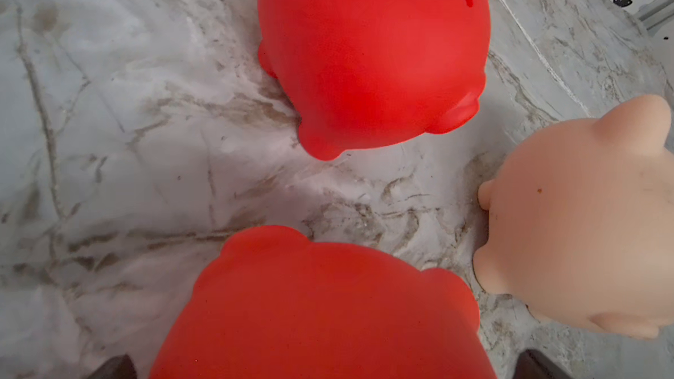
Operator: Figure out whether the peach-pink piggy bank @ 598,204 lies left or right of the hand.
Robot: To center on the peach-pink piggy bank @ 598,204, the arm must translate right.
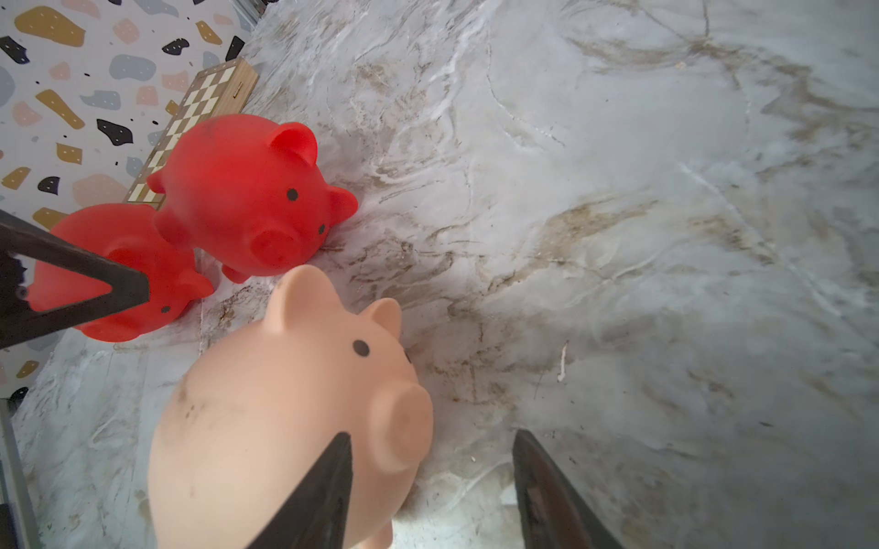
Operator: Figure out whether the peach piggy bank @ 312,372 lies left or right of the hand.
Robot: To center on the peach piggy bank @ 312,372, the arm must translate left.
